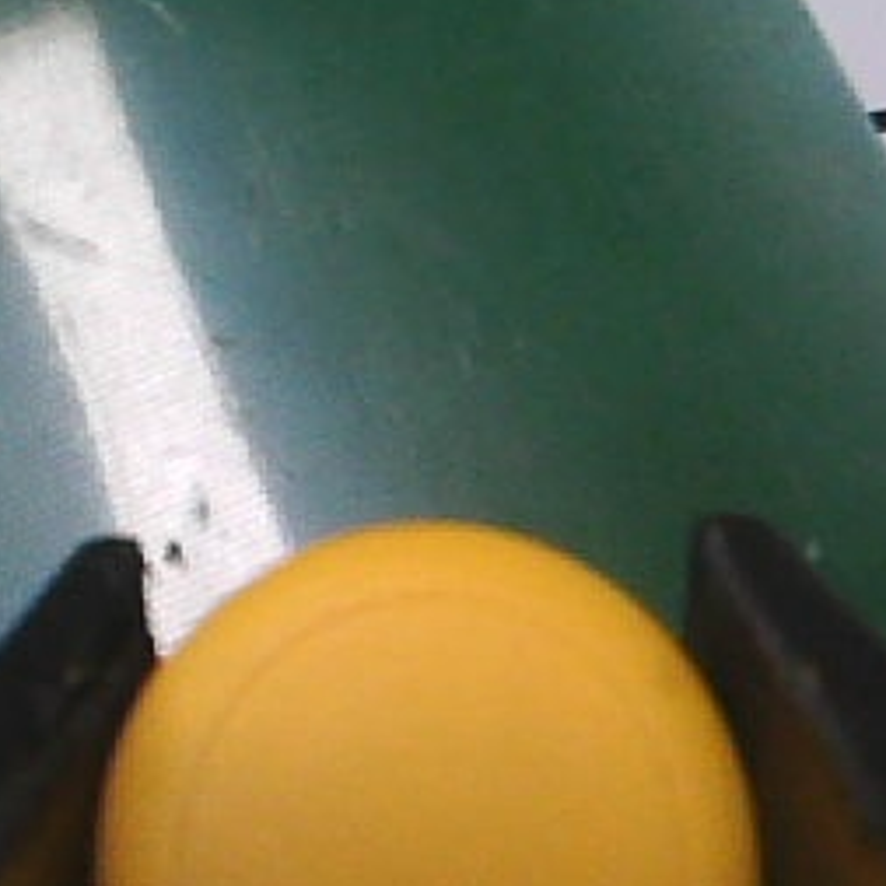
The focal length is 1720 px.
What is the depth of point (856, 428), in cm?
18.1
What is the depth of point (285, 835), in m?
0.092
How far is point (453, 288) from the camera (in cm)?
18.4
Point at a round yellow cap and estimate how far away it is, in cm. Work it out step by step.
Pixel: (432, 821)
Edge pixels: (106, 798), (747, 798)
Size in the image = 747 - 106 = 641 px
Real size ≈ 3.6 cm
Distance from the camera = focal length · real size / size in the image = 1720 · 3.6 / 641 = 9.7 cm
